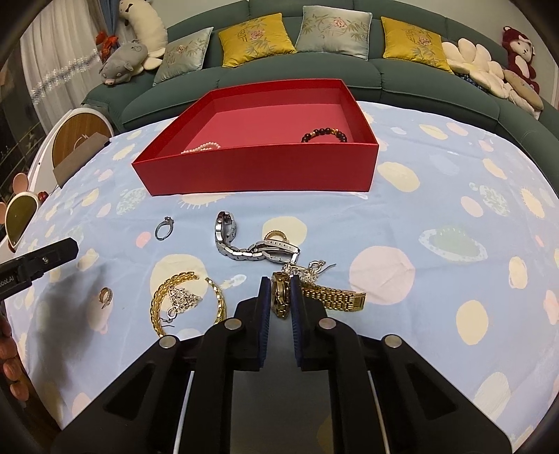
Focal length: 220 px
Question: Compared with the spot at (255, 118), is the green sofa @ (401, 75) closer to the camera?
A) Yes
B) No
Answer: B

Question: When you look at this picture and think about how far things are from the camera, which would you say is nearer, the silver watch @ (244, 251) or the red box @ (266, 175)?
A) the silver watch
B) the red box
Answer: A

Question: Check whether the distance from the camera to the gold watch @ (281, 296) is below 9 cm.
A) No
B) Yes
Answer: A

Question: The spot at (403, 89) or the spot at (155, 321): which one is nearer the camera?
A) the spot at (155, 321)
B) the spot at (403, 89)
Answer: A

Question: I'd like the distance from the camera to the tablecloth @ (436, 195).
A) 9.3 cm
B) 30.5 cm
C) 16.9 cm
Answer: C

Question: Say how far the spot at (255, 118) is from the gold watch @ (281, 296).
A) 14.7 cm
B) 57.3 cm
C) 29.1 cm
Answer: C

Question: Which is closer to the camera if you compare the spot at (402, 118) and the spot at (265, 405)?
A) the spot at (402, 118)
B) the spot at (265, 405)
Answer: B

